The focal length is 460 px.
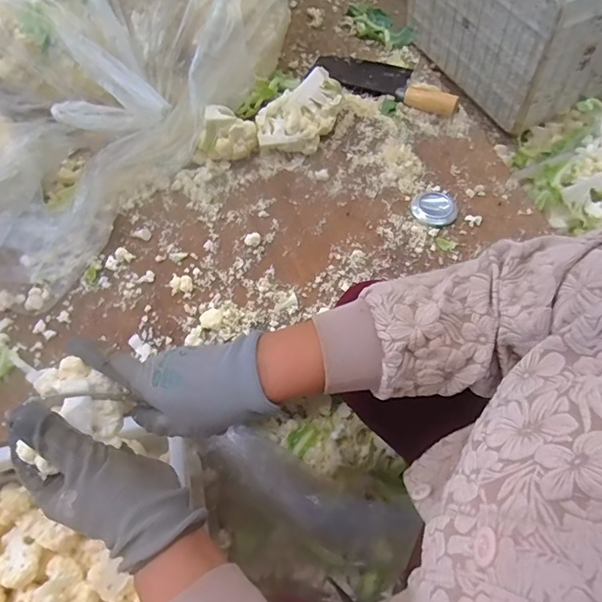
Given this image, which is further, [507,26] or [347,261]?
[507,26]

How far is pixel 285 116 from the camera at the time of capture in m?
0.67

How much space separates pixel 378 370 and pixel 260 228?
35.5 cm

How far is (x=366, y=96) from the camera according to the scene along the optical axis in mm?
741

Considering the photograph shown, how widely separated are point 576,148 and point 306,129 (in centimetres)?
44.4

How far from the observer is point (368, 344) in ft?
1.11

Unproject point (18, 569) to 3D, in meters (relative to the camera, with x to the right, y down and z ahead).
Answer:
(-0.292, 0.277, 0.480)

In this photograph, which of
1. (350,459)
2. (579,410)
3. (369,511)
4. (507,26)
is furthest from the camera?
(507,26)

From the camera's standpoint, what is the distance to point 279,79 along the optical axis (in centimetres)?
74.9

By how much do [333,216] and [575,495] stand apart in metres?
0.49

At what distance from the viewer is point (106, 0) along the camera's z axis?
62.1 centimetres

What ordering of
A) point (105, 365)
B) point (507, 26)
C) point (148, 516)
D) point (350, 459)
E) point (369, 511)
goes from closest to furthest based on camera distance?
point (148, 516), point (105, 365), point (369, 511), point (350, 459), point (507, 26)

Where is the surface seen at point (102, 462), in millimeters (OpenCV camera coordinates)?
(-131, 107, 307)

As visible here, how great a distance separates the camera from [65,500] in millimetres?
301

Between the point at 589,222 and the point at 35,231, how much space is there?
29.90 inches

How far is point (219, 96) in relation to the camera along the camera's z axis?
66.3 cm

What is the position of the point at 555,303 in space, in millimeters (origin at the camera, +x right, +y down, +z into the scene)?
(161, 2, 294)

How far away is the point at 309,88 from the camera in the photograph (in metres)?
0.67

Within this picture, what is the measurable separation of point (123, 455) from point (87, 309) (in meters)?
0.31

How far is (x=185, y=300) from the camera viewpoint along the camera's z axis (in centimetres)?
58.4

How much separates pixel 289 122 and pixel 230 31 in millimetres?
136

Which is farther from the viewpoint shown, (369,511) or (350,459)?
(350,459)

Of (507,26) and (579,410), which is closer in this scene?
(579,410)
